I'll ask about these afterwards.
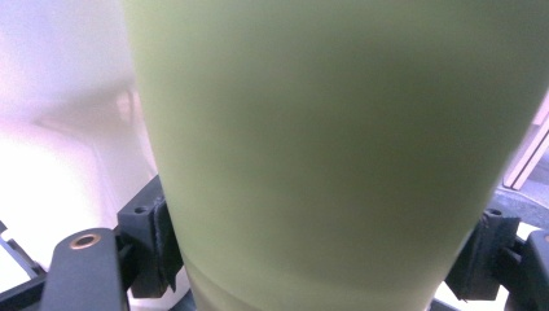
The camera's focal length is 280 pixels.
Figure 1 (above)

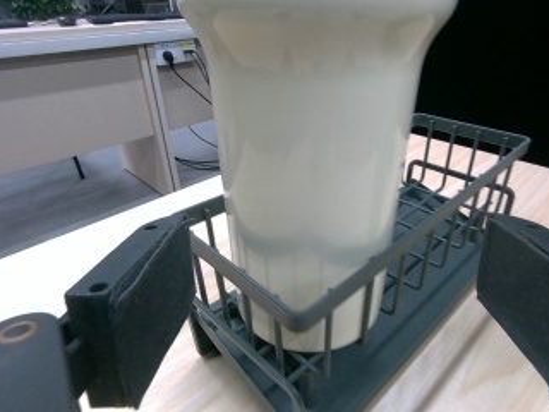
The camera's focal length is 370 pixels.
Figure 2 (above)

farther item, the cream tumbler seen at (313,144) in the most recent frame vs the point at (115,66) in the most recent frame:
The point at (115,66) in the most recent frame.
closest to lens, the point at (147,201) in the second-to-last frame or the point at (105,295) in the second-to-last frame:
The point at (105,295) in the second-to-last frame.
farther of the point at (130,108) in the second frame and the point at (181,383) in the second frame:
The point at (130,108) in the second frame.
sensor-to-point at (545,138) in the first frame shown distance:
114 centimeters.
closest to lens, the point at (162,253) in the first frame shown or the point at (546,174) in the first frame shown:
The point at (162,253) in the first frame shown.
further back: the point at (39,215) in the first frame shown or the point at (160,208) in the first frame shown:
The point at (39,215) in the first frame shown.
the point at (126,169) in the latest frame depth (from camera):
214 centimeters.
